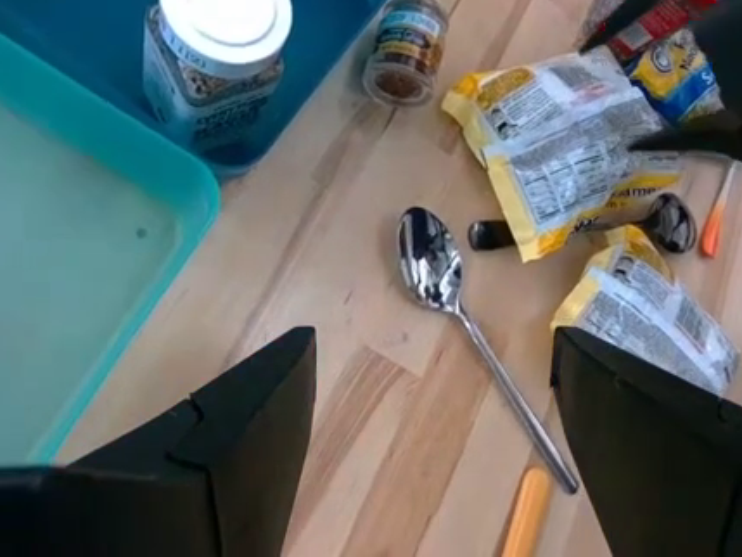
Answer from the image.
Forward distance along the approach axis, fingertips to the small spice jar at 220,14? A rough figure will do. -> 11 centimeters more.
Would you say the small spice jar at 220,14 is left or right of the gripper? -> Going by the photo, left.
